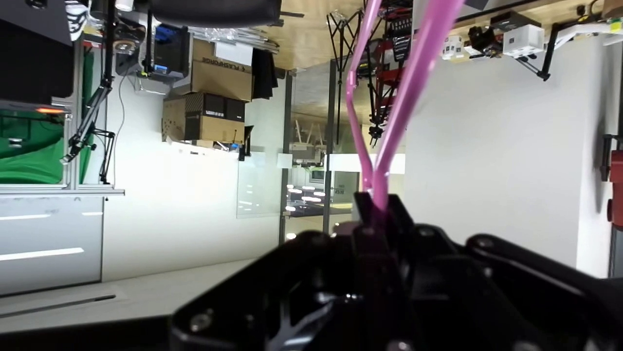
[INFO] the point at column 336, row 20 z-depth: 3305 millimetres
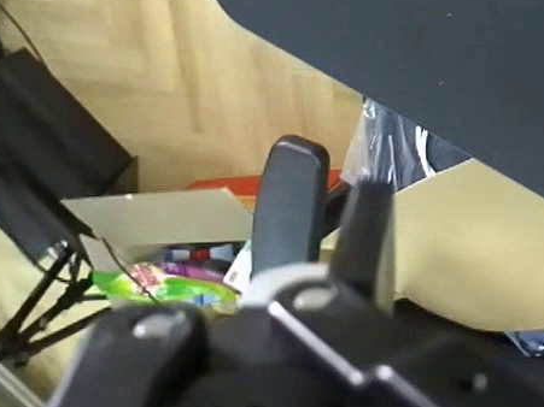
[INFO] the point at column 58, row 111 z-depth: 2237 millimetres
